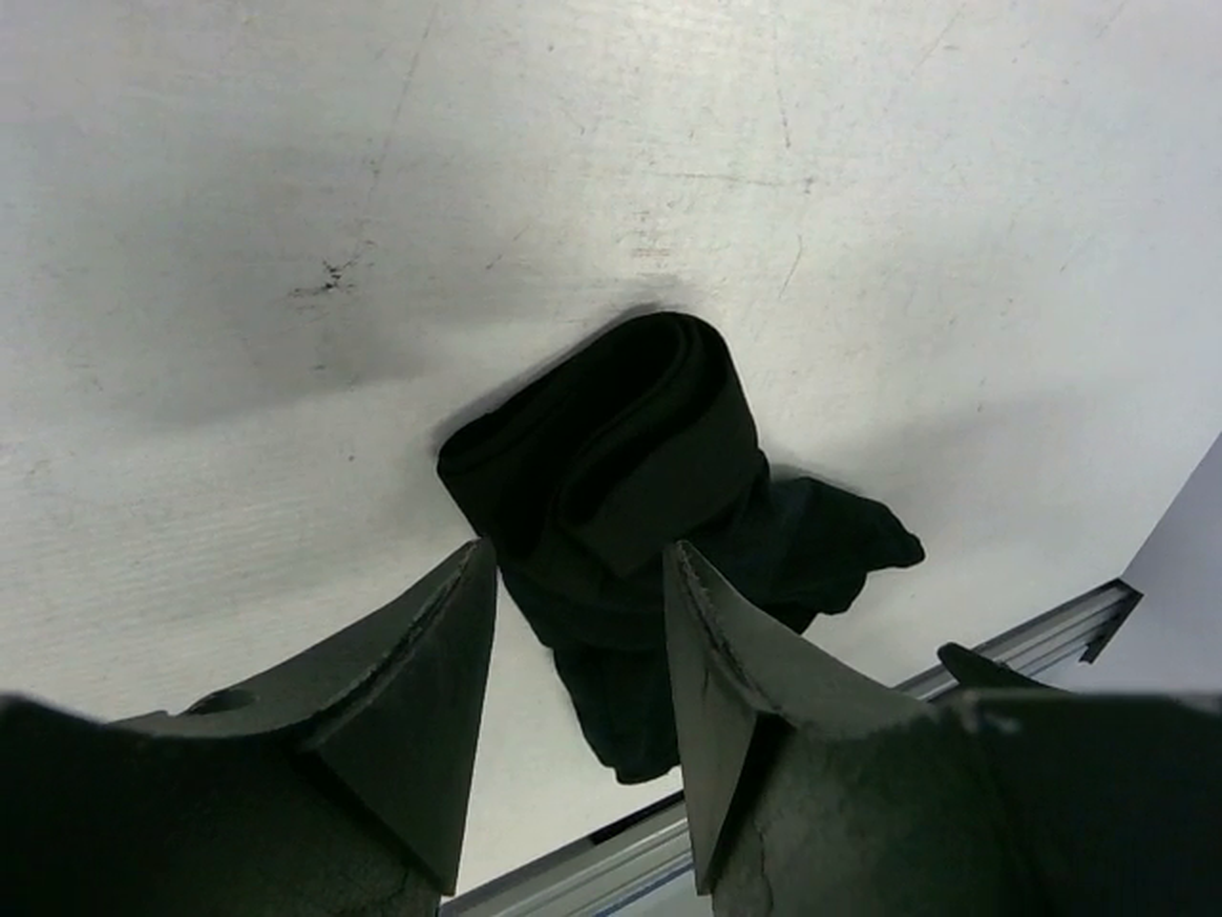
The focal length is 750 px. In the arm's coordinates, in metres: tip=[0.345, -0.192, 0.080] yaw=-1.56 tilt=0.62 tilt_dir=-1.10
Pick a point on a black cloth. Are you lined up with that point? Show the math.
Black cloth: pixel (625, 453)
Where the gripper would land, going straight down: (455, 409)
Offset right in the picture ≈ 0.039 m
Offset up in the picture ≈ -0.015 m
Picture right, in the arm's axes = (cos(yaw), sin(yaw)) = (cos(-1.56), sin(-1.56)) = (0.011, -1.000)
Picture up, in the arm's axes = (-sin(yaw), cos(yaw)) = (1.000, 0.011)
Move = offset right × picture right + offset up × picture up = 0.039 × (0.011, -1.000) + (-0.015) × (1.000, 0.011) = (-0.015, -0.039) m
Goal = tip + move = (0.345, -0.192) + (-0.015, -0.039) = (0.330, -0.231) m
Distance to move = √((-0.015)² + (-0.039)²) = 0.042 m
Lined up (within 0.02 m)? 0.042 ≥ 0.02, so no
